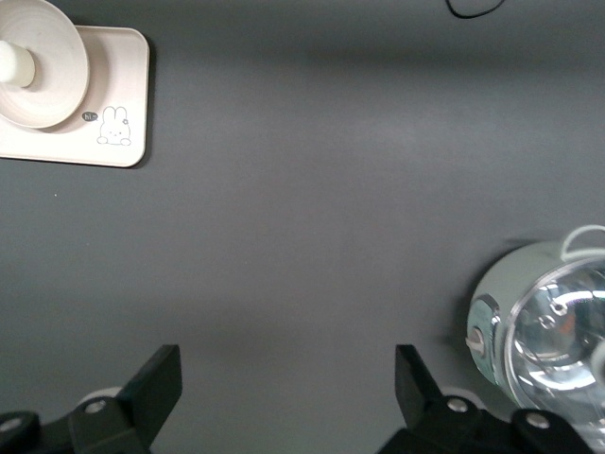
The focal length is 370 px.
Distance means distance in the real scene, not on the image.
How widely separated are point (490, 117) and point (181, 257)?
54.6cm

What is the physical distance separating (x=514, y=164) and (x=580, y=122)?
11.3 cm

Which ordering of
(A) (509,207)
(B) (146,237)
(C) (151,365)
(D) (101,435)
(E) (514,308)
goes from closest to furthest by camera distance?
1. (D) (101,435)
2. (C) (151,365)
3. (E) (514,308)
4. (A) (509,207)
5. (B) (146,237)

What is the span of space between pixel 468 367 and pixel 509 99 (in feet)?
1.412

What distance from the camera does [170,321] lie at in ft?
2.075

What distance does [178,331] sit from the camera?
2.077 ft

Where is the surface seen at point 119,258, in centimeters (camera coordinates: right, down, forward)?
(-32.1, 5.2, 63.0)

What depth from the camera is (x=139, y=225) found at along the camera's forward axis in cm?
62.3

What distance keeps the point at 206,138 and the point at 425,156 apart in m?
0.355

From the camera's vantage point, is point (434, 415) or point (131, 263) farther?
point (131, 263)

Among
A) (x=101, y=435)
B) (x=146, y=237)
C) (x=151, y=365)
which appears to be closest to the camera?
(x=101, y=435)

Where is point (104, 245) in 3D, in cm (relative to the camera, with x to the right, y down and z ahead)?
(-34.8, 3.0, 63.1)

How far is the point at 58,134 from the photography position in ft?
2.034

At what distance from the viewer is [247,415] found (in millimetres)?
637

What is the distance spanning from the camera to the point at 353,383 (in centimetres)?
61.6

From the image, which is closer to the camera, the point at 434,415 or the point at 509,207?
the point at 434,415

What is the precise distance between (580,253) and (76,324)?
793mm

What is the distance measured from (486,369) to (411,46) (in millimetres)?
488

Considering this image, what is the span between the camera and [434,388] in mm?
115

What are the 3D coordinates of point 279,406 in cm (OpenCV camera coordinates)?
(-4.5, 30.8, 63.0)

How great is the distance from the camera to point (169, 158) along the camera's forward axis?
23.98 inches

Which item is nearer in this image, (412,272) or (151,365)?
(151,365)

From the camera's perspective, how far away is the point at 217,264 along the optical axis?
0.617 meters
